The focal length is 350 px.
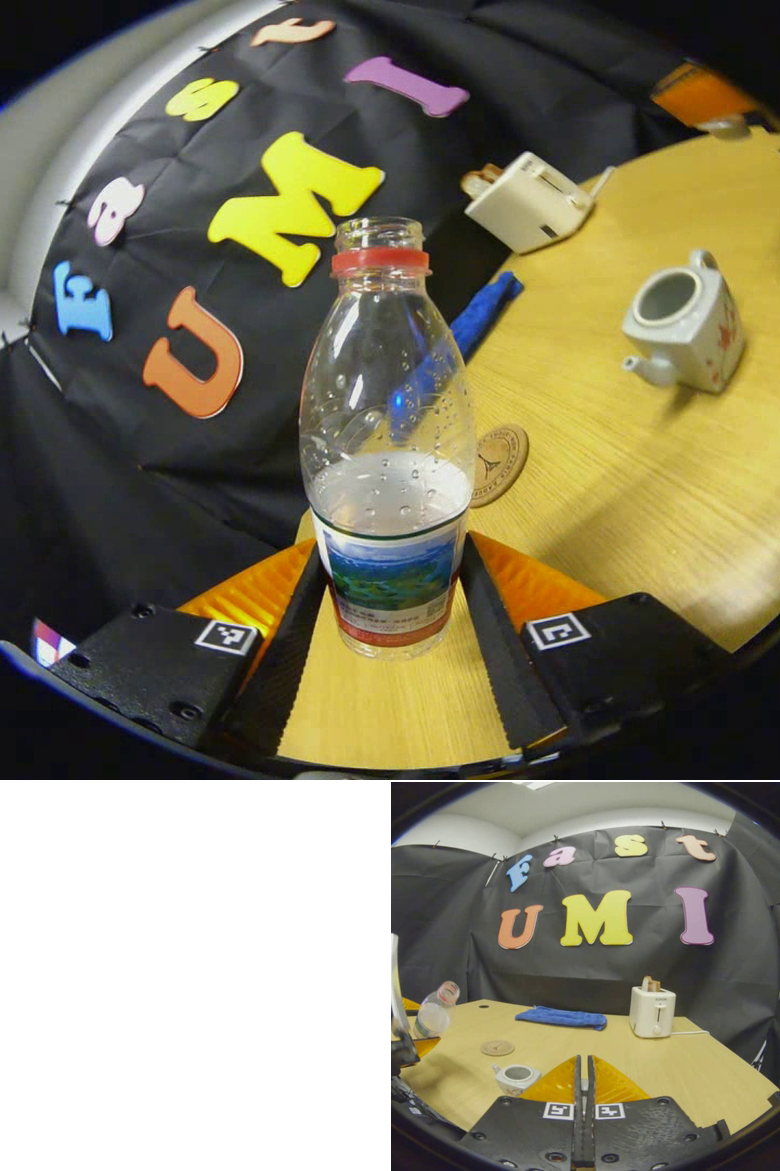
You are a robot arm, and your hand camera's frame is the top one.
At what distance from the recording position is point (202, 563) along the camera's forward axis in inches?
25.48

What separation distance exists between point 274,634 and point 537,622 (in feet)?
0.238

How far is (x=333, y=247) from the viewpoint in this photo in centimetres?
65.3

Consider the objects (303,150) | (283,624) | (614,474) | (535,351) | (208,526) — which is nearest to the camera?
(283,624)

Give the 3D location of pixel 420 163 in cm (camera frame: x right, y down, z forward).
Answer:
(5.9, -53.7, 57.4)

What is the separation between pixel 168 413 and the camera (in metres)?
0.744

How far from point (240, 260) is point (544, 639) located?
2.654 feet

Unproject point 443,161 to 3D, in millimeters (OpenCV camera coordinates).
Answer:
(110, -548, 572)

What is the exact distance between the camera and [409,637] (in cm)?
11.1

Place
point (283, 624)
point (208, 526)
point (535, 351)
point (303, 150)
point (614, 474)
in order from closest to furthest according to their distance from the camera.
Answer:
point (283, 624), point (614, 474), point (535, 351), point (303, 150), point (208, 526)

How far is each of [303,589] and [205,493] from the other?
858 mm

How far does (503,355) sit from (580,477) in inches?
10.91

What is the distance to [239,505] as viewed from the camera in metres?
0.805

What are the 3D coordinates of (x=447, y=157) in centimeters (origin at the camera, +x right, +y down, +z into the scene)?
(11.9, -55.9, 57.0)

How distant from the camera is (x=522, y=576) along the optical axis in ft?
0.323

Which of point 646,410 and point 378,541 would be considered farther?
point 646,410

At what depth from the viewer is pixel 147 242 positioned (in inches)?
25.37

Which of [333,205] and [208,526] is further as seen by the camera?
[208,526]

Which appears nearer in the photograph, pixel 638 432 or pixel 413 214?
pixel 638 432

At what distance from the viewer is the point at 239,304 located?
0.690m

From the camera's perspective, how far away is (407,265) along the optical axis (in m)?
0.098

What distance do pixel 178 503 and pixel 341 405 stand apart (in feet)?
2.966

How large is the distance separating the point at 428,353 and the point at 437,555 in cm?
7.4
